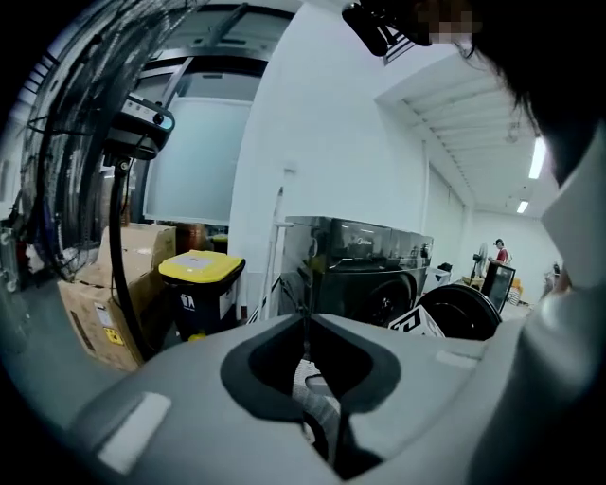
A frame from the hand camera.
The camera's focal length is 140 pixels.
Q: In this picture, how far from the camera is the surface at (305, 283)? (in centimeters)
A: Its depth is about 43.9 centimetres.
Q: how far apart the surface at (288, 131) and the surface at (228, 162)
(in centimeters)
A: 58.4 centimetres or so.
Q: Report the point-to-point distance between the surface at (279, 287) and the surface at (240, 129). (in centimeters)
A: Close to 139.4 centimetres.
Q: which one closer to camera, the surface at (240, 129) or the surface at (343, 272)?
A: That would be the surface at (343, 272).
Q: What's the distance to the surface at (288, 131) from the camera position? (in centimeters)
A: Around 89.0 centimetres.
Q: Relative to the camera, is the surface at (228, 162) nearer than the surface at (279, 287)? Write 1 for yes and 0 for no.
A: 0
